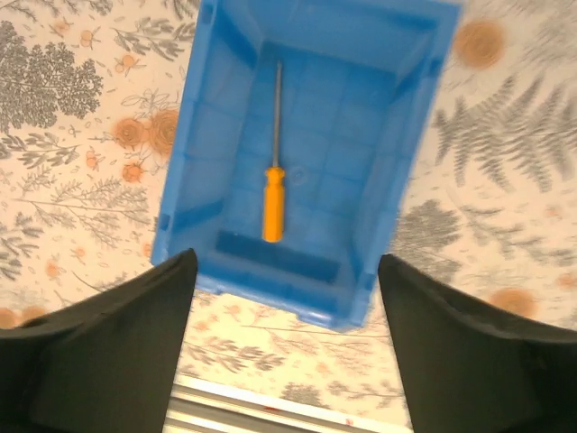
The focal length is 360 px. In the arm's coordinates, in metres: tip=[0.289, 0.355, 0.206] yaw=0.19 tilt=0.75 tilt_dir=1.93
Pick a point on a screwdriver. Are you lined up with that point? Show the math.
Screwdriver: at (273, 216)
Where the gripper would land if lowered vertically: (319, 209)
Offset right in the picture ~ -0.041 m
Offset up in the picture ~ -0.004 m
Picture right, in the arm's axes = (cos(yaw), sin(yaw)) = (cos(0.19), sin(0.19)) = (0.982, 0.189)
Picture up, in the arm's axes = (-sin(yaw), cos(yaw)) = (-0.189, 0.982)
Move = offset right * picture right + offset up * picture up = -0.041 * (0.982, 0.189) + (-0.004) * (-0.189, 0.982) = (-0.040, -0.012) m
Target = tip + move = (0.289, 0.355) + (-0.040, -0.012) = (0.249, 0.343) m
Distance to move = sqrt((-0.040)**2 + (-0.012)**2) = 0.042 m
Lined up (within 0.02 m)? 0.042 >= 0.02, so no
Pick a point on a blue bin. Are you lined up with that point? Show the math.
Blue bin: at (363, 60)
Where the gripper would land if lowered vertically: (319, 209)
Offset right in the picture ~ 0.036 m
Offset up in the picture ~ 0.130 m
Picture right, in the arm's axes = (cos(yaw), sin(yaw)) = (cos(0.19), sin(0.19)) = (0.982, 0.189)
Picture up, in the arm's axes = (-sin(yaw), cos(yaw)) = (-0.189, 0.982)
Move = offset right * picture right + offset up * picture up = 0.036 * (0.982, 0.189) + 0.130 * (-0.189, 0.982) = (0.011, 0.134) m
Target = tip + move = (0.289, 0.355) + (0.011, 0.134) = (0.300, 0.489) m
Distance to move = sqrt(0.011**2 + 0.134**2) = 0.134 m
Lined up (within 0.02 m)? 0.134 >= 0.02, so no
